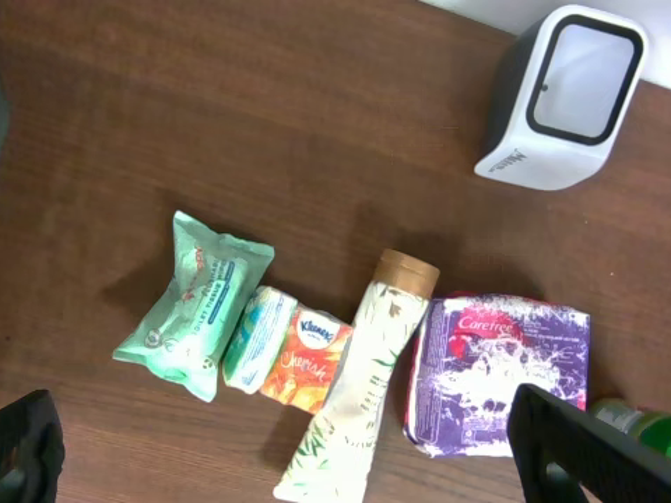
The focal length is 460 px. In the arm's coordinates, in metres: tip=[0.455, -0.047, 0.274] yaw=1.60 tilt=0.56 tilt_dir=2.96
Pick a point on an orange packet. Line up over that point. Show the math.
Orange packet: at (301, 377)
Spot straight below the gripper: (243, 328)
Error right in the picture ≈ 0.045 m
Error up in the picture ≈ -0.038 m
Picture right, in the arm's axes = (cos(yaw), sin(yaw)) = (cos(1.60), sin(1.60)) = (-0.029, 1.000)
Picture up, in the arm's axes = (-sin(yaw), cos(yaw)) = (-1.000, -0.029)
Move = error right × picture right + error up × picture up = 0.045 × (-0.029, 1.000) + (-0.038) × (-1.000, -0.029) = (0.037, 0.046) m
New position = tip + move = (0.455, -0.047) + (0.037, 0.046) = (0.492, -0.001) m
Length of the move = √(0.037² + 0.046²) = 0.059 m
Lined up before moving (within 0.02 m)? 0.059 ≥ 0.02, so no
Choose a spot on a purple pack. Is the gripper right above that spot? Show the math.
Purple pack: at (499, 341)
Spot straight below the gripper: (243, 328)
Error right in the picture ≈ 0.189 m
Error up in the picture ≈ -0.009 m
Picture right, in the arm's axes = (cos(yaw), sin(yaw)) = (cos(1.60), sin(1.60)) = (-0.029, 1.000)
Picture up, in the arm's axes = (-sin(yaw), cos(yaw)) = (-1.000, -0.029)
Move = error right × picture right + error up × picture up = 0.189 × (-0.029, 1.000) + (-0.009) × (-1.000, -0.029) = (0.004, 0.189) m
New position = tip + move = (0.455, -0.047) + (0.004, 0.189) = (0.459, 0.142) m
Length of the move = √(0.004² + 0.189²) = 0.189 m
Lined up (within 0.02 m)? 0.189 ≥ 0.02, so no
